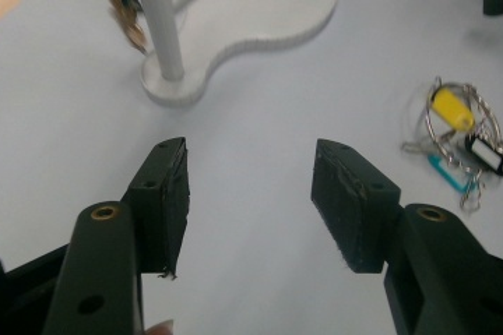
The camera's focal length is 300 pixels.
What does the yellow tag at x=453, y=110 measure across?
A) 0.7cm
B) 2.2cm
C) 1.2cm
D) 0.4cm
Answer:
B) 2.2cm
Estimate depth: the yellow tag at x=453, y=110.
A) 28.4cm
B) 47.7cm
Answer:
A) 28.4cm
